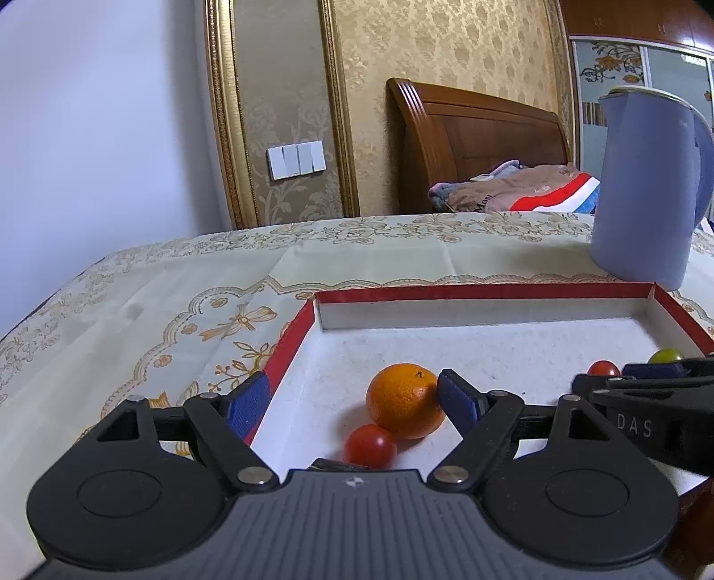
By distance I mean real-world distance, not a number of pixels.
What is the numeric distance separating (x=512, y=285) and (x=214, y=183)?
32.01 inches

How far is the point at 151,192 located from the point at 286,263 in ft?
1.952

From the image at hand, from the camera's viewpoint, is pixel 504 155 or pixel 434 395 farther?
pixel 504 155

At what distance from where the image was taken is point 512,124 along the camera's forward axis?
1446mm

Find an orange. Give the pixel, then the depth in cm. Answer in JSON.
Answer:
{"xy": [404, 400], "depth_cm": 15.4}

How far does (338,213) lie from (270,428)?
2.980ft

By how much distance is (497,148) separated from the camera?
135.7 centimetres

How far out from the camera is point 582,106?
2.422m

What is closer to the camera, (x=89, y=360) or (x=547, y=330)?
(x=547, y=330)

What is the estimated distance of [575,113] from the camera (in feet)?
7.604

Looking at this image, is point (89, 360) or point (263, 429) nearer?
point (263, 429)

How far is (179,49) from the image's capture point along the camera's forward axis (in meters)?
0.617

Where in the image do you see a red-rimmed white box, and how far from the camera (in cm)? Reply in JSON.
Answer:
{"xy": [487, 292], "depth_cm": 24.4}

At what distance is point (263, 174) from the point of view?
823 millimetres

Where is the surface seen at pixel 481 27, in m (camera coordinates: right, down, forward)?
(0.669, -1.423, 1.231)

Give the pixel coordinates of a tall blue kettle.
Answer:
[647, 188]

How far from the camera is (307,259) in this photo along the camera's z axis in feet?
1.351

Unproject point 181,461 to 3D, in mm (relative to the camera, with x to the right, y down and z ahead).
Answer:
(-37, 35, 59)

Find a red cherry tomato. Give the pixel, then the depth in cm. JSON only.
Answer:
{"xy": [369, 446], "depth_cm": 14.5}

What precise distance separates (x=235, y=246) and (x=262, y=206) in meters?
0.386

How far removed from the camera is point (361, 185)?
1078 millimetres
